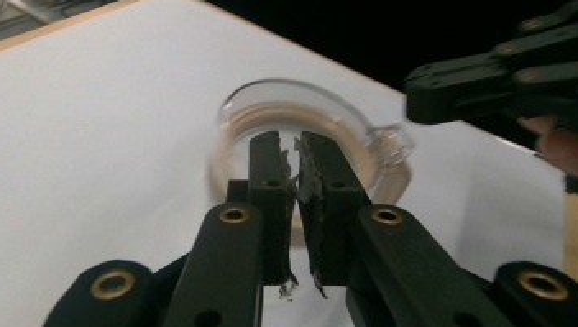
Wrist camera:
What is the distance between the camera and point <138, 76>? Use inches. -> About 13.2 in.
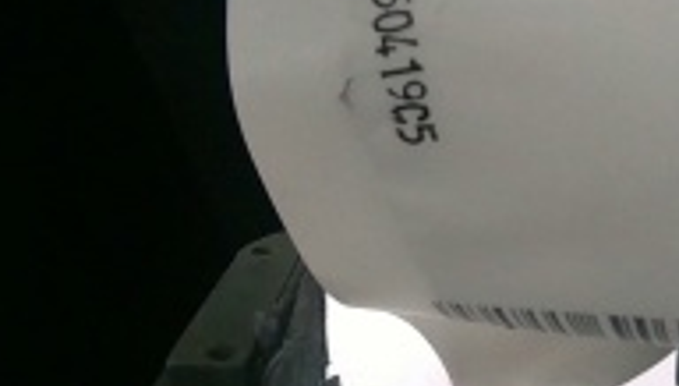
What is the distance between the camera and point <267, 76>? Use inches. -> About 2.8 in.
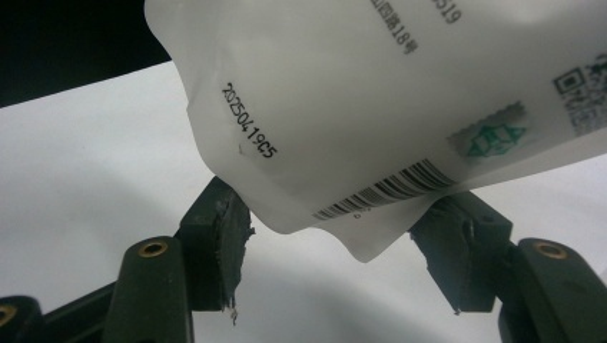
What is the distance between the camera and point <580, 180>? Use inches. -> About 7.9 in.
